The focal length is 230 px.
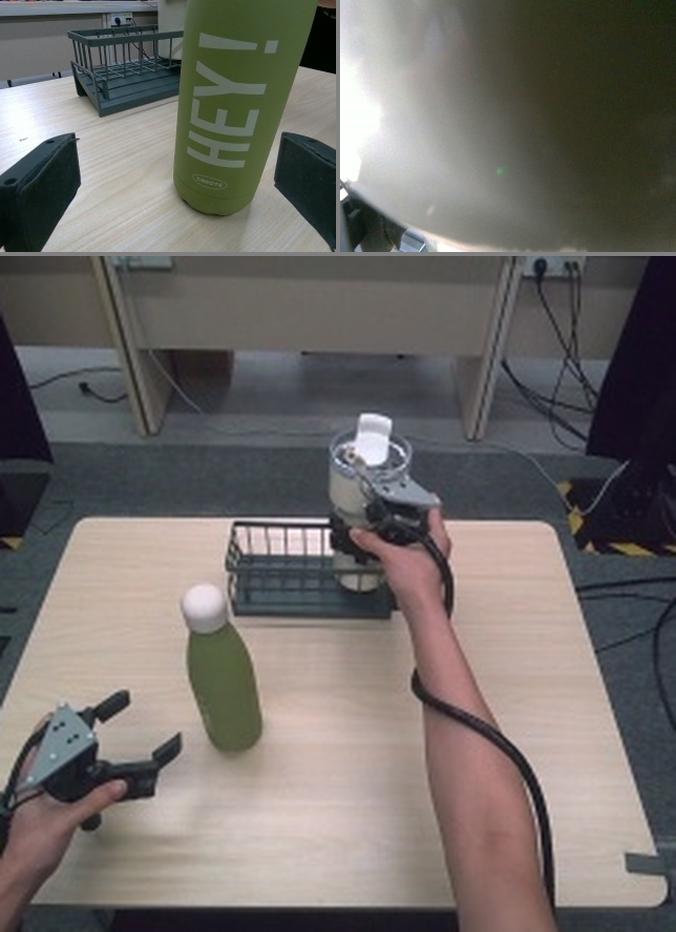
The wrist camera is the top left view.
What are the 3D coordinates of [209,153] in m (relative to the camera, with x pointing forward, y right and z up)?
(0.147, 0.026, -0.018)

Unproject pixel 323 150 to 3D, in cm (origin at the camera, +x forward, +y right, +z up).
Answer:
(7.8, 5.2, -0.8)

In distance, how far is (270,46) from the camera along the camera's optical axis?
4.35 inches

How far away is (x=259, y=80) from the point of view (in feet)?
0.389

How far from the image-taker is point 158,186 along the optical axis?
0.205 meters

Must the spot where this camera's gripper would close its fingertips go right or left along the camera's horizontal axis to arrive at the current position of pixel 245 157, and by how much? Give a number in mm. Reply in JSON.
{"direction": "right", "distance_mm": 43}

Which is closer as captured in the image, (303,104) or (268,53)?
(268,53)

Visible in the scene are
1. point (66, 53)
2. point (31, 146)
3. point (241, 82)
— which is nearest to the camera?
point (241, 82)

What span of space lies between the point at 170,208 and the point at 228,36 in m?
0.135

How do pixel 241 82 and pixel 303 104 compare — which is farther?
pixel 303 104

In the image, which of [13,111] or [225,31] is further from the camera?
[13,111]

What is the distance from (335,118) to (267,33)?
30.6cm

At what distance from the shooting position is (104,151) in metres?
0.247

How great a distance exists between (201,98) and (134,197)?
109 mm

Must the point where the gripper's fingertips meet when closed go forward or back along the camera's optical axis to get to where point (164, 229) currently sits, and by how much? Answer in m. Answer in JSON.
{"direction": "forward", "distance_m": 0.053}

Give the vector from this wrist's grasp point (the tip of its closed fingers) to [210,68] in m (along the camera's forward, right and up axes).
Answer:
(0.009, 0.017, 0.038)

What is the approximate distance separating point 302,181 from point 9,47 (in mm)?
1616

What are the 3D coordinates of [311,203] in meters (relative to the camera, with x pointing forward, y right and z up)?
(0.079, 0.049, -0.026)

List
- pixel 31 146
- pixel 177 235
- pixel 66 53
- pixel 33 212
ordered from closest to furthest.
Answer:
pixel 33 212 → pixel 177 235 → pixel 31 146 → pixel 66 53

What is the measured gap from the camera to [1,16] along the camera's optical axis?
1194 millimetres

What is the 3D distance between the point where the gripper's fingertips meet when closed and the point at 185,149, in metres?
0.047

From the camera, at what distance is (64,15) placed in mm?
1375

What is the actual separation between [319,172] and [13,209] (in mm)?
91

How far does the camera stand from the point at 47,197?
0.071 m

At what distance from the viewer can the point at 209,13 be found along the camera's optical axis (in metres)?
0.112

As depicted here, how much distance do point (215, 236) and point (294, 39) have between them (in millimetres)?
135

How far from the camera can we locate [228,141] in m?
0.138
